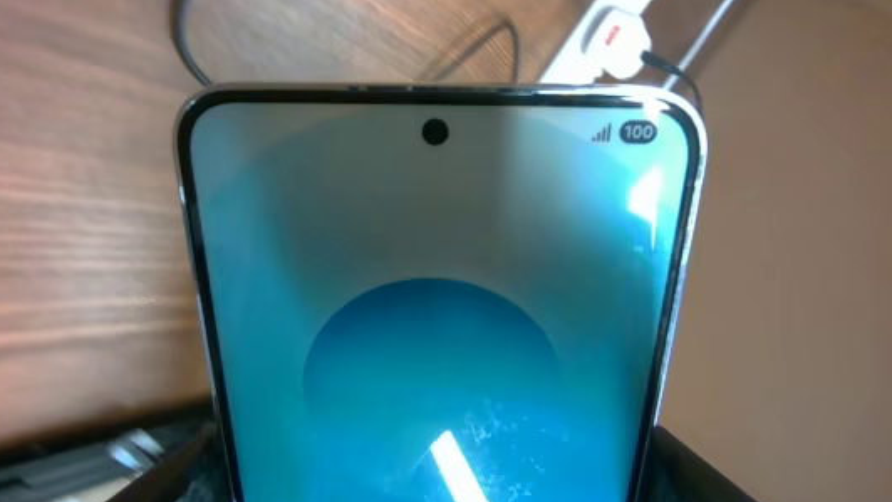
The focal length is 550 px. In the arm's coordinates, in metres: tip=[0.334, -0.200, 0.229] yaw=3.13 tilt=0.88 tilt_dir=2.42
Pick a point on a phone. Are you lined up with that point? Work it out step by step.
Phone: pixel (440, 229)
Where the gripper would land if it went straight down: (433, 454)
Offset right in the picture ≈ 0.015 m
Offset up in the picture ≈ 0.038 m
Picture right, in the arm's axes = (cos(yaw), sin(yaw)) = (cos(3.13), sin(3.13)) = (-1.000, 0.012)
Picture up, in the arm's axes = (-sin(yaw), cos(yaw)) = (-0.012, -1.000)
Move = offset right * picture right + offset up * picture up = 0.015 * (-1.000, 0.012) + 0.038 * (-0.012, -1.000) = (-0.015, -0.038) m
Target = tip + move = (0.334, -0.200) + (-0.015, -0.038) = (0.319, -0.238) m
Length of the move = sqrt((-0.015)^2 + (-0.038)^2) = 0.041 m
Lined up (within 0.02 m)? 0.041 >= 0.02, so no
